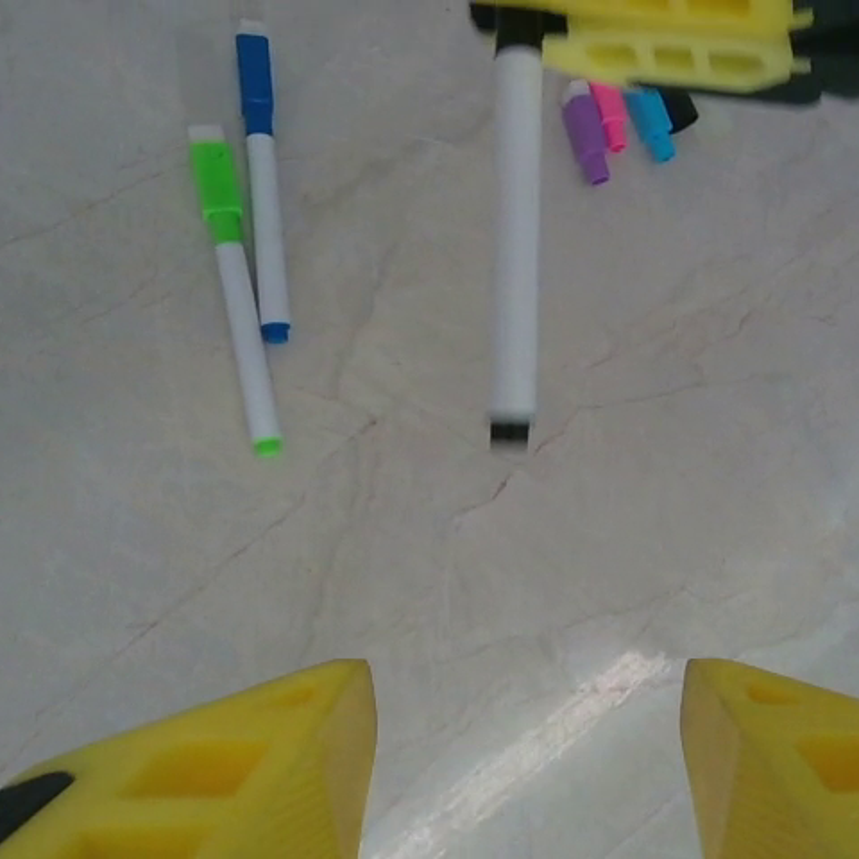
Input: For the shortest reach from an image edge to the green-capped pen at (233,287), should the arm enter from the left or right edge?
Output: left
Input: Suppose the blue-capped pen at (262,179) and a cup placed at the exact middle of the image trade positions. Which way does the blue-capped pen at (262,179) travel, left or right?
Output: right
